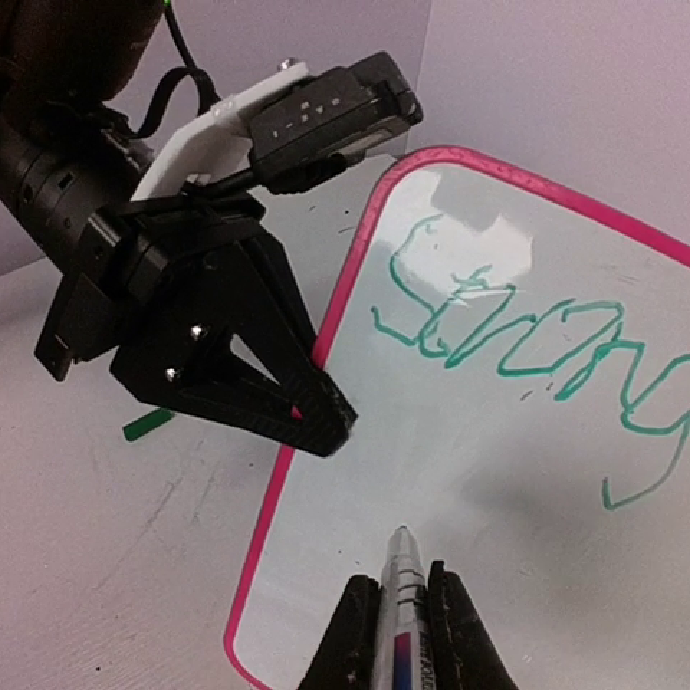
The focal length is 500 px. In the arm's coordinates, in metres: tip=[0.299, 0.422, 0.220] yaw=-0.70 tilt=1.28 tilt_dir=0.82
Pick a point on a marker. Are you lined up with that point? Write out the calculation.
Marker: pixel (403, 667)
Where the gripper would land if it went straight down: (411, 595)
Gap right in the image ≈ -0.006 m
Gap up in the image ≈ -0.021 m
Image right, in the arm's axes = (cos(yaw), sin(yaw)) = (cos(-0.70), sin(-0.70)) = (0.765, -0.644)
Image up, in the arm's axes = (-sin(yaw), cos(yaw)) = (0.644, 0.765)
Move = gap right · image right + gap up · image up = -0.006 · (0.765, -0.644) + (-0.021) · (0.644, 0.765) = (-0.018, -0.012) m
New position = tip + move = (0.299, 0.422) + (-0.018, -0.012) = (0.281, 0.410) m
Length of the move = √((-0.018)² + (-0.012)²) = 0.022 m
Lined up (within 0.02 m)? 0.022 ≥ 0.02, so no
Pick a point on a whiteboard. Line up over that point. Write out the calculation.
Whiteboard: pixel (623, 439)
Where the gripper would land if it went straight down: (411, 595)
Gap right in the image ≈ 0.073 m
Gap up in the image ≈ 0.053 m
Image right, in the arm's axes = (cos(yaw), sin(yaw)) = (cos(-0.70), sin(-0.70)) = (0.765, -0.644)
Image up, in the arm's axes = (-sin(yaw), cos(yaw)) = (0.644, 0.765)
Move = gap right · image right + gap up · image up = 0.073 · (0.765, -0.644) + 0.053 · (0.644, 0.765) = (0.090, -0.006) m
New position = tip + move = (0.299, 0.422) + (0.090, -0.006) = (0.389, 0.416) m
Length of the move = √(0.090² + (-0.006)²) = 0.090 m
Lined up to begin with (within 0.02 m)? 0.090 ≥ 0.02, so no
